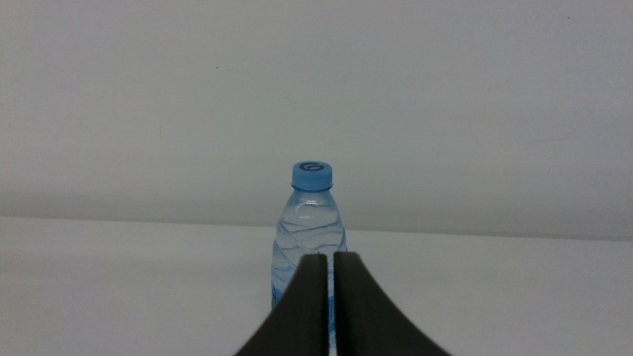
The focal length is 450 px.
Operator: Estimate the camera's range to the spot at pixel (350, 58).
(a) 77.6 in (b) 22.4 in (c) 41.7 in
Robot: b
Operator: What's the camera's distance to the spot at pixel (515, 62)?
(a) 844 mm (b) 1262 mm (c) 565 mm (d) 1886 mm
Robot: c
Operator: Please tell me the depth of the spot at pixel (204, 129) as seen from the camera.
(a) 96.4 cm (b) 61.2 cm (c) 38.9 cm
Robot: b
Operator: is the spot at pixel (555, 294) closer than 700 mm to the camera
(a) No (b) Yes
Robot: b
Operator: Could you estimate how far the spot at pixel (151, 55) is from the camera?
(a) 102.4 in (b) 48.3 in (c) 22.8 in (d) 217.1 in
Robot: c
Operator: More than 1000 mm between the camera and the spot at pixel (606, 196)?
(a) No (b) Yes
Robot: a
